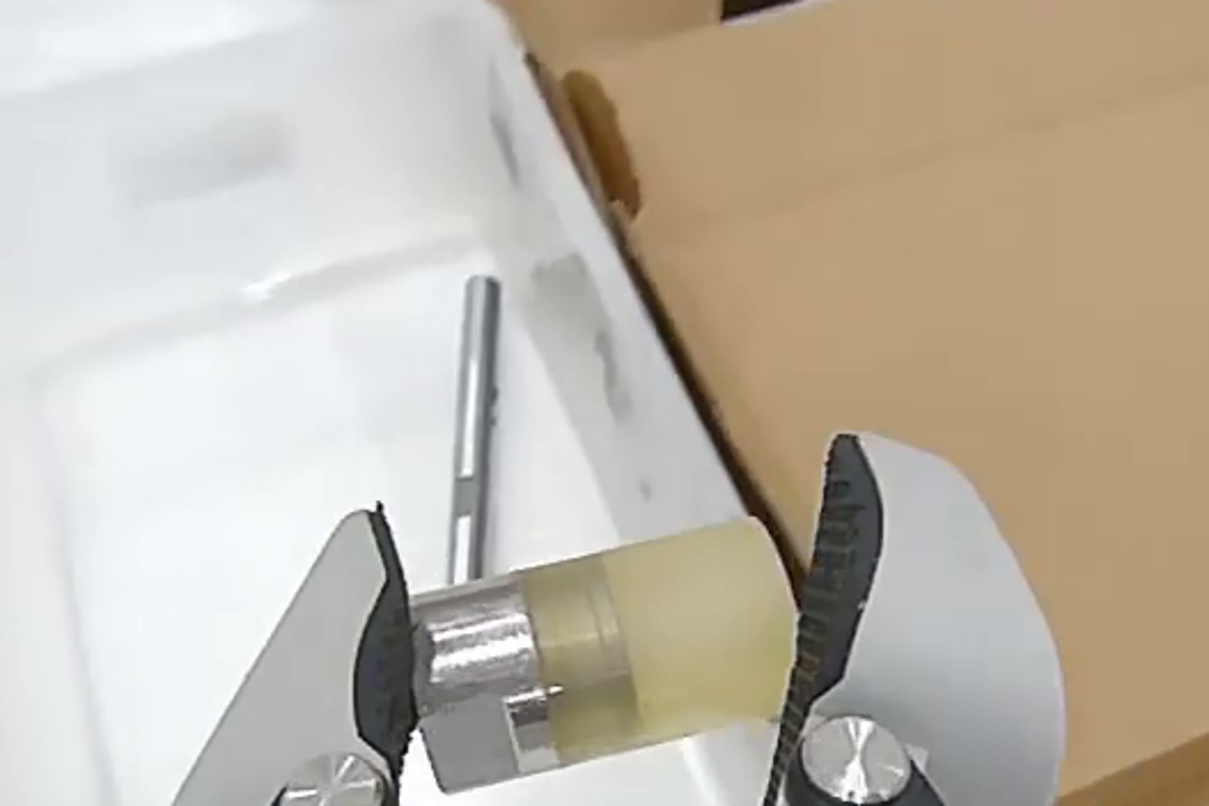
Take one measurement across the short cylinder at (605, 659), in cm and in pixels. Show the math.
Actual size ≈ 2.2 cm
Opposite edges: (582, 557), (626, 749)
Apparent size = sqrt((626 - 582)^2 + (749 - 557)^2) = 197 px
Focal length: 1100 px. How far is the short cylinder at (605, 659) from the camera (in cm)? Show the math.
Distance = focal length * actual size / apparent size = 1100 * 2.2 / 197 = 12.3 cm
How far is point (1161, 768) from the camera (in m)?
0.281
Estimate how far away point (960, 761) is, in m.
0.094
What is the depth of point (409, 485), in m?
0.373
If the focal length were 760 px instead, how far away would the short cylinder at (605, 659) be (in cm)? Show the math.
Distance = focal length * actual size / apparent size = 760 * 2.2 / 197 = 8.5 cm
